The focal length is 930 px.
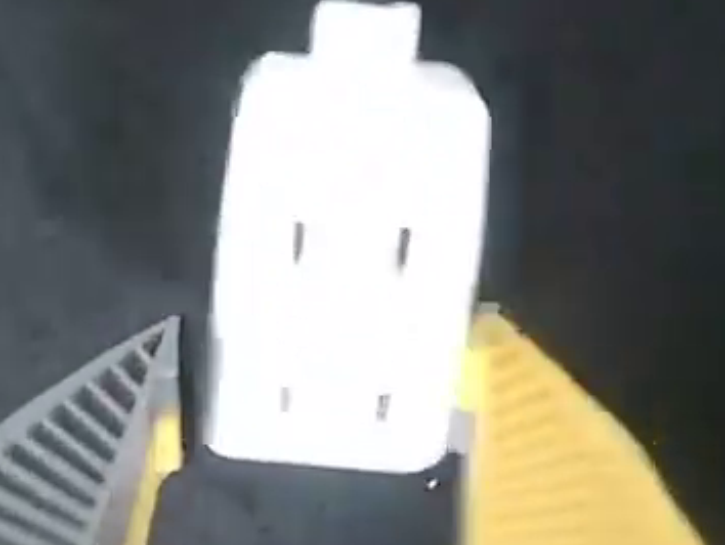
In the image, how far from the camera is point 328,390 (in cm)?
10.9

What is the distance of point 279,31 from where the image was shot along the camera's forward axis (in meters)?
0.115

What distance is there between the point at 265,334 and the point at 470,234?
25mm

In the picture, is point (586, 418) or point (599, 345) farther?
point (599, 345)

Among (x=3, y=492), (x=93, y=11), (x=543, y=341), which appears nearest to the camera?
(x=3, y=492)

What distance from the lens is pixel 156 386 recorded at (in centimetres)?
10.9

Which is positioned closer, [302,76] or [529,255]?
[302,76]

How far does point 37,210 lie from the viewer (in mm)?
122

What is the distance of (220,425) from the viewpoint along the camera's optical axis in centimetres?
11.0

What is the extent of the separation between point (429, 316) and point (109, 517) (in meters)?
0.040

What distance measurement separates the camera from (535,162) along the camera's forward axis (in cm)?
12.5

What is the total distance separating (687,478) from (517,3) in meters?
0.075

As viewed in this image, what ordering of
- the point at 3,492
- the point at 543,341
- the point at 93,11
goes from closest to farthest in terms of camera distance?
the point at 3,492, the point at 93,11, the point at 543,341

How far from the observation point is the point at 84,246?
0.125 meters

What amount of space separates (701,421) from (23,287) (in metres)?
0.098

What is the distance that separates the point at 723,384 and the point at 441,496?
0.140 ft

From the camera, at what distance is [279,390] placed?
109mm

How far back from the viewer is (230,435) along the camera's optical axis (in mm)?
111

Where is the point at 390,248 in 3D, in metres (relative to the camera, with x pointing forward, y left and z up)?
(0.102, -0.003, 0.003)

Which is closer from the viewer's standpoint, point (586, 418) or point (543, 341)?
point (586, 418)

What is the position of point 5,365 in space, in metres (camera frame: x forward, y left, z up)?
(0.131, 0.052, -0.014)

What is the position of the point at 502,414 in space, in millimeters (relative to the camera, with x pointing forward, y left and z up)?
(107, -15, -15)

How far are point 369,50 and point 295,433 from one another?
4.5 centimetres
